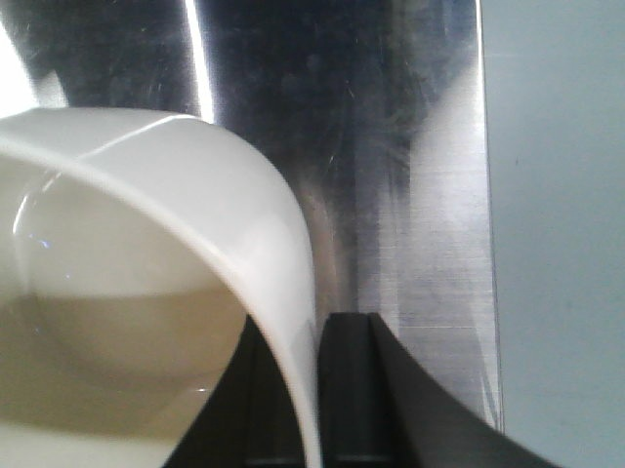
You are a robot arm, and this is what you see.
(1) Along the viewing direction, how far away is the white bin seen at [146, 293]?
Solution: About 165 millimetres.
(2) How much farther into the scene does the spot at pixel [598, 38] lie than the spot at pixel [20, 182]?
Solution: About 778 millimetres.
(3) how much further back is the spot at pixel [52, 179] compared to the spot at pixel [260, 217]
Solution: About 57 millimetres.
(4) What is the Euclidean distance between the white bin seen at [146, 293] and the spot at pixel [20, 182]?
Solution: About 52 millimetres.
